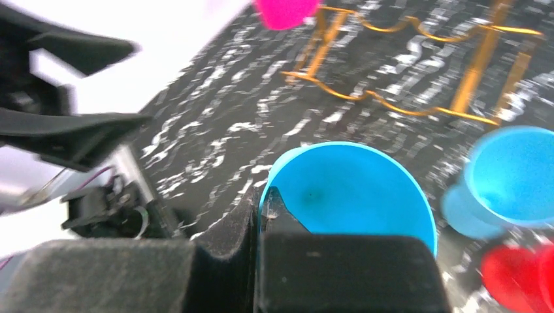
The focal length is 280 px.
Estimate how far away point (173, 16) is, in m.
0.623
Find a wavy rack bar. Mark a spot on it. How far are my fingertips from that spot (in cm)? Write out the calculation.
Where the fingertips would meet: pixel (262, 192), depth ≈ 14.9 cm
Wavy rack bar: pixel (491, 29), depth ≈ 44.3 cm
Ahead = object depth - fingertip depth = 44.3 - 14.9 = 29.4 cm
Right of the fingertips ≈ 34.7 cm
Down from the fingertips ≈ -22.3 cm
Total distance = sqrt(ahead^2 + right^2 + down^2) = sqrt(29.4^2 + 34.7^2 + (-22.3)^2) = 50.7 cm
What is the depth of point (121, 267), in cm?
3.1
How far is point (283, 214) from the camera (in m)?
0.101
